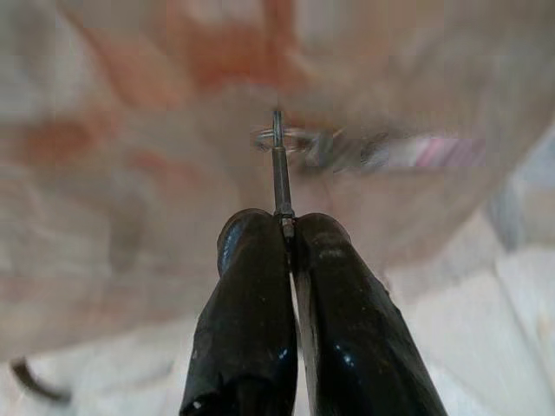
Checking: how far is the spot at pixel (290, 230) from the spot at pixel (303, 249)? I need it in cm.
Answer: 1.3 centimetres
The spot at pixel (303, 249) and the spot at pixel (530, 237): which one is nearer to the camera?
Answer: The spot at pixel (303, 249)
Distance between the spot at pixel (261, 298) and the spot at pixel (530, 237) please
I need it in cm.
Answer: 101.6 centimetres
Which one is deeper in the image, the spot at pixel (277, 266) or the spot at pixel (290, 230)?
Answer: The spot at pixel (290, 230)
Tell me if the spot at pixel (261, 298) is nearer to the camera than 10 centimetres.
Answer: Yes
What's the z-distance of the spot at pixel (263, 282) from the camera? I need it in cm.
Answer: 6.4 centimetres
